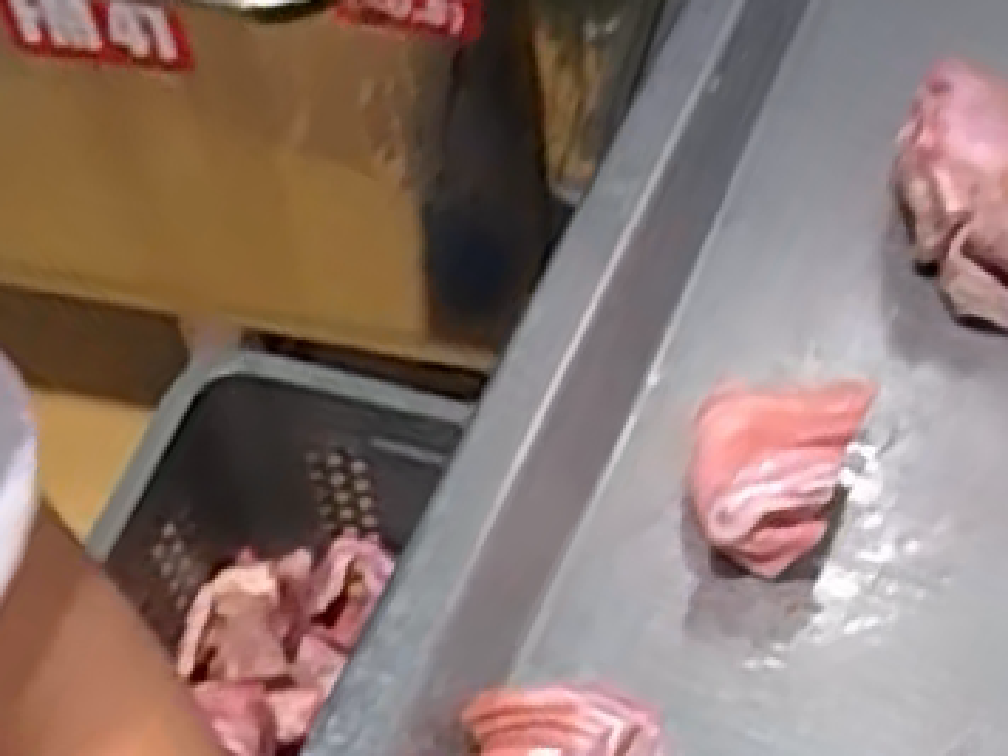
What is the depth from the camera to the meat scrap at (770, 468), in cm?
63.2
